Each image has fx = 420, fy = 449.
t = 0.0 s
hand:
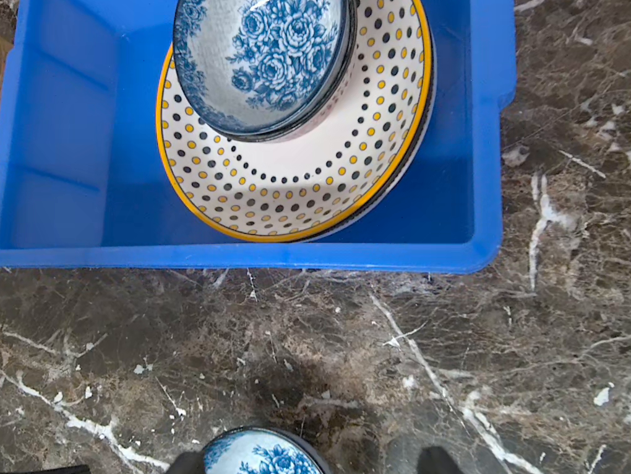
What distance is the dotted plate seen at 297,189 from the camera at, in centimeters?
29.5 centimetres

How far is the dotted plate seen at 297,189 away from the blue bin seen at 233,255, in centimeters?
8.1 centimetres

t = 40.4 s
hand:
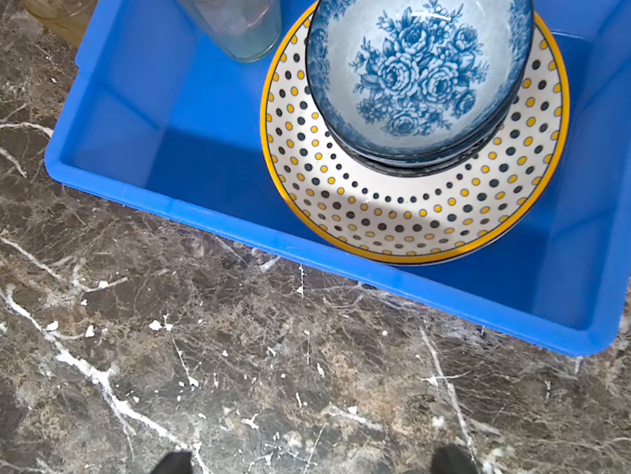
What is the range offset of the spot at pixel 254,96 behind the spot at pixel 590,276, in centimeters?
15.0 centimetres

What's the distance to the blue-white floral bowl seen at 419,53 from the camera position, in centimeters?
26.4 centimetres

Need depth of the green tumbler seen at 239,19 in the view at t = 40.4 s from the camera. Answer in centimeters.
31.8 centimetres

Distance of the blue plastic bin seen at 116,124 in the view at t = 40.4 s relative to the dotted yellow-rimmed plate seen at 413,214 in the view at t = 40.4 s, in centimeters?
23.8 centimetres

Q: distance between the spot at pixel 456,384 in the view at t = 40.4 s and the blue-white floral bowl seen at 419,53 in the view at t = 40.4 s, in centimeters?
21.5 centimetres

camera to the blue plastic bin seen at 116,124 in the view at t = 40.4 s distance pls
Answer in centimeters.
32.5 centimetres

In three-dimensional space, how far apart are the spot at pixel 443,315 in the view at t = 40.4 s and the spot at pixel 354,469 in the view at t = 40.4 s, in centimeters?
12.4 centimetres

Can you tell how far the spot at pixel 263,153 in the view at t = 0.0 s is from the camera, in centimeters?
30.7 centimetres

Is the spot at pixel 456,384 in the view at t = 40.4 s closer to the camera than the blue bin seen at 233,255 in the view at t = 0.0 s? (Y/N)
N

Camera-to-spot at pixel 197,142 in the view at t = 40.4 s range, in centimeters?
37.4 centimetres

